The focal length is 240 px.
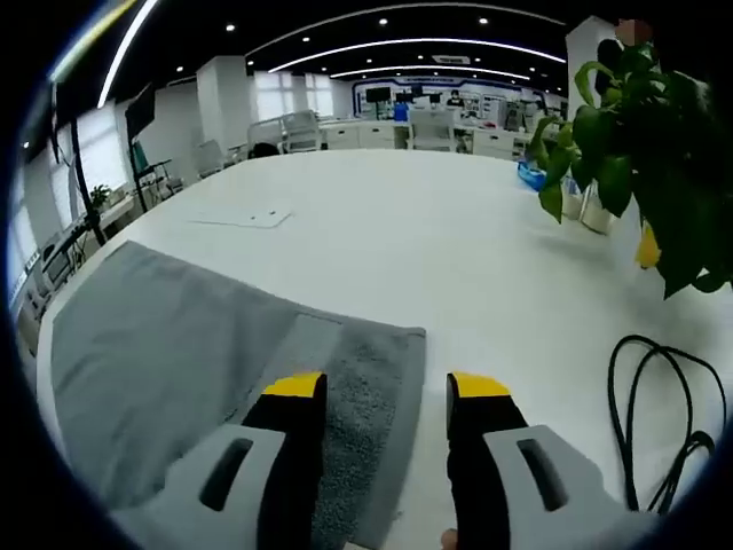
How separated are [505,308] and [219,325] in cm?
24.1

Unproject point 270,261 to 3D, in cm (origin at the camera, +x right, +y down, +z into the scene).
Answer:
(-11.8, -0.7, 24.7)

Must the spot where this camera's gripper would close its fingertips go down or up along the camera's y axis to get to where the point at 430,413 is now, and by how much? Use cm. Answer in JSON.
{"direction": "down", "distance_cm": 2.7}

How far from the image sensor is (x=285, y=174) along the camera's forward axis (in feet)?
1.893

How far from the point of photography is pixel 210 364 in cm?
14.0

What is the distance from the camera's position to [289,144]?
8.186 ft

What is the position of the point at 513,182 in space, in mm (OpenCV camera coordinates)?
(300, -190, 459)

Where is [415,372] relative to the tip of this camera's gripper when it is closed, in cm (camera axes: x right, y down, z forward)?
(1.1, 1.0, 1.3)

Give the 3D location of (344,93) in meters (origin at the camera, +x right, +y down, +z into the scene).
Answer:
(-0.909, -4.554, 5.120)

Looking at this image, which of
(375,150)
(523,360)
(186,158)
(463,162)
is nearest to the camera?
(523,360)

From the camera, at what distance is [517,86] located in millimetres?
4223

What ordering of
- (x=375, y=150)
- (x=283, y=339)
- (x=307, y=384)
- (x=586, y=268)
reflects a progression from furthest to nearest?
(x=375, y=150) → (x=586, y=268) → (x=283, y=339) → (x=307, y=384)

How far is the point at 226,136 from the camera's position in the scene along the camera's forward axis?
3.184 metres

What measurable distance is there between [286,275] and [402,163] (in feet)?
1.575

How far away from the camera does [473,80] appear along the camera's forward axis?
4.498 meters

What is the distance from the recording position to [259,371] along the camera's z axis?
14.0 centimetres

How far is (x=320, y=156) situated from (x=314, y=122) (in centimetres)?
215.2

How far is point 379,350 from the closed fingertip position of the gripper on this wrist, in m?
0.031

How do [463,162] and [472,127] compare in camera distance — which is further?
[472,127]

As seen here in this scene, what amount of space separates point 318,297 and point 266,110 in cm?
574.0

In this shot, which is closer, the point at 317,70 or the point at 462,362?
the point at 462,362

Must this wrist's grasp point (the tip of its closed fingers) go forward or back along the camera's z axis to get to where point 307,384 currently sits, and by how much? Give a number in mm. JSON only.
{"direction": "back", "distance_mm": 35}

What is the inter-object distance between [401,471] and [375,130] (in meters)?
2.682

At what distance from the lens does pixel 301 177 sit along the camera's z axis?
531 millimetres

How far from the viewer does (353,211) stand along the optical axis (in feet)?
1.114

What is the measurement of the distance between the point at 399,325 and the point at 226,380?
13.3 cm

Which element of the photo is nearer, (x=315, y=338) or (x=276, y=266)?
(x=315, y=338)
